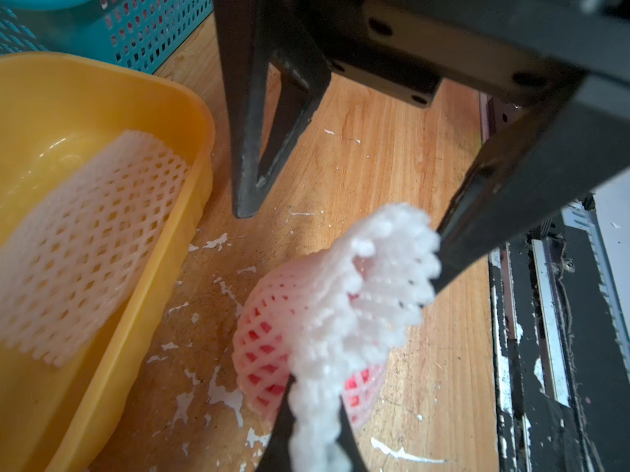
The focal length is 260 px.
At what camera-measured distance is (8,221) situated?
196 millimetres

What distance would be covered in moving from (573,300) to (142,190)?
14.84 inches

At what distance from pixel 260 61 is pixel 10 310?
0.23 metres

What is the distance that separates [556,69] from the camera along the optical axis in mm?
52

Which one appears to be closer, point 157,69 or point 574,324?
point 574,324

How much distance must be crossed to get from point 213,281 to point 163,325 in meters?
0.05

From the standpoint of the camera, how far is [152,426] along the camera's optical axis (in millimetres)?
176

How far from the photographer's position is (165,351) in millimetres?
197

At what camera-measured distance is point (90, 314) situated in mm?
185

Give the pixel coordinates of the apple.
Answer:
(262, 362)

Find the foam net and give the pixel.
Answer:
[364, 286]

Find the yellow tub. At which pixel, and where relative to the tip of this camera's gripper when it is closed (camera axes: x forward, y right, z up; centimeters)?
[193,115], offset (10.4, -9.3, 13.5)

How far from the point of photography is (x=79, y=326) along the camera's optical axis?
183 millimetres

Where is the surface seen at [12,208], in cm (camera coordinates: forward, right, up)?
(20.1, -23.2, 2.0)

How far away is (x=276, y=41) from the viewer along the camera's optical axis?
0.08m

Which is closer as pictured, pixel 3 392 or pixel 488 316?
pixel 3 392

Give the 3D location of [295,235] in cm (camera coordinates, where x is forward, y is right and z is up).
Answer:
(25.1, -1.8, 0.1)

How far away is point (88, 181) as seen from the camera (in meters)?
0.21

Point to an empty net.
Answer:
(74, 249)

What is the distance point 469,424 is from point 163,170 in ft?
0.97

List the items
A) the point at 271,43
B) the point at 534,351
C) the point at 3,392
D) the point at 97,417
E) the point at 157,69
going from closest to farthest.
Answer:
1. the point at 271,43
2. the point at 97,417
3. the point at 3,392
4. the point at 534,351
5. the point at 157,69
